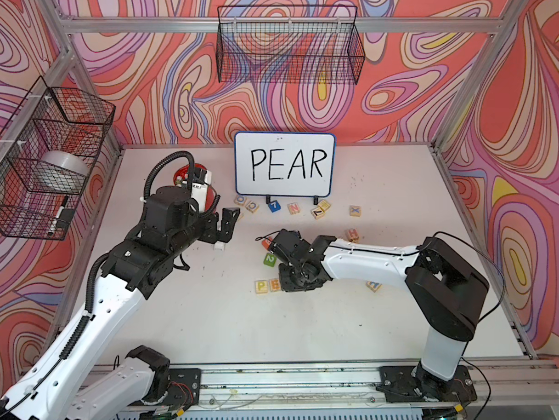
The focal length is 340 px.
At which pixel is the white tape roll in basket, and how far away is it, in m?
(57, 170), 0.708 m
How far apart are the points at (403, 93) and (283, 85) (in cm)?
40.0
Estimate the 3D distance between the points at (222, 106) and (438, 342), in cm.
88.7
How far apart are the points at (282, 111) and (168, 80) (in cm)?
38.8
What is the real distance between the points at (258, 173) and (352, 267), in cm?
51.7
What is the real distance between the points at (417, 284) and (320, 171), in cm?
57.7
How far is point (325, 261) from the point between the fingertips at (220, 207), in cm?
25.8
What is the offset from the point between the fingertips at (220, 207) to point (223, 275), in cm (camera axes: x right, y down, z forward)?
-1.2, 20.1, 17.5
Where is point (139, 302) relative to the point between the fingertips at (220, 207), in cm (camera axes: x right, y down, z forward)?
-8.4, 11.4, -25.8
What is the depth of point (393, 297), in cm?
88.6
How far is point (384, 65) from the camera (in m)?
1.037
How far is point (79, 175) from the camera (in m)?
0.724
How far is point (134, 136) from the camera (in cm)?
123.5
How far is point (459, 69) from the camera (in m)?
1.044
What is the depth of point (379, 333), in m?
0.820
